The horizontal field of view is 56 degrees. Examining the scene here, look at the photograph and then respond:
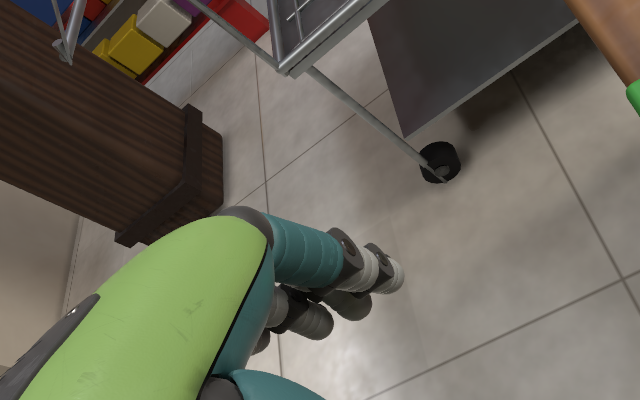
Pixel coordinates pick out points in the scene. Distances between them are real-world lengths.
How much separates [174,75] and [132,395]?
11.942 ft

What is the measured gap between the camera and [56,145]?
2.14 metres

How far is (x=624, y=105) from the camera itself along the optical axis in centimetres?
143.4

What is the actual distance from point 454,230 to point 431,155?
0.704 ft

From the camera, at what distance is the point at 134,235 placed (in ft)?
8.30

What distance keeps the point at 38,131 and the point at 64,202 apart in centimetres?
37.4

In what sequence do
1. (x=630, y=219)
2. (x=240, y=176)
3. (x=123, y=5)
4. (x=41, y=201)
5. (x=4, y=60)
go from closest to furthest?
1. (x=630, y=219)
2. (x=4, y=60)
3. (x=240, y=176)
4. (x=41, y=201)
5. (x=123, y=5)

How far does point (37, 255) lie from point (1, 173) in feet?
3.83

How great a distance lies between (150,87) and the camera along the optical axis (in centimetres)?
373.7

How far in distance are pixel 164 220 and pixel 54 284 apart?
114.9cm

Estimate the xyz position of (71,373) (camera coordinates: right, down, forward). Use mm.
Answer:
(-36, 25, 87)

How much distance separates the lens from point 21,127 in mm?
2061

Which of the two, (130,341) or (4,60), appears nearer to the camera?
(130,341)

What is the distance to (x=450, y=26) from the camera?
163.2 centimetres

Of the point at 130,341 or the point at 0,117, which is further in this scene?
the point at 0,117

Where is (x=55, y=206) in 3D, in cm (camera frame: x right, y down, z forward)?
(-155.0, 3.8, 351.2)

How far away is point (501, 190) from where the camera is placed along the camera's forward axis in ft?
5.16

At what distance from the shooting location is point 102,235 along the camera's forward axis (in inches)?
127.88

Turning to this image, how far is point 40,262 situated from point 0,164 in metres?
1.21

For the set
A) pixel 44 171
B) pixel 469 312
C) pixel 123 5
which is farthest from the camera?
pixel 123 5

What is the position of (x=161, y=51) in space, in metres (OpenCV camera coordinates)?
(-0.777, -0.728, 2.936)

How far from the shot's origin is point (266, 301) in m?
0.12
